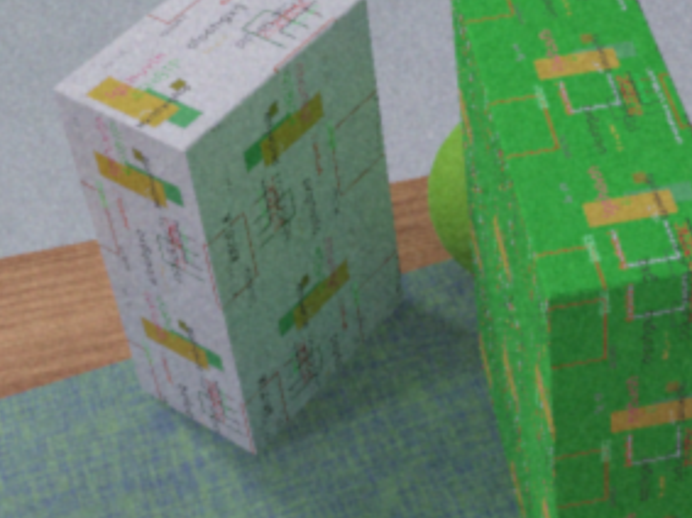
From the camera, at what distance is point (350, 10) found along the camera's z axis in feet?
2.048

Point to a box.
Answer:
(240, 191)

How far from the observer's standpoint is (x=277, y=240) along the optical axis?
647 mm

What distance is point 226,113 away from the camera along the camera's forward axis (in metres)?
0.589

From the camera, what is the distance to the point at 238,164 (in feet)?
1.989

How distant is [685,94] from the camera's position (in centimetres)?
219.3

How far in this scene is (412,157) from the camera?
7.103 ft

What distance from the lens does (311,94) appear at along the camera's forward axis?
24.63 inches

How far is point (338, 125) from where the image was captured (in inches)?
25.55
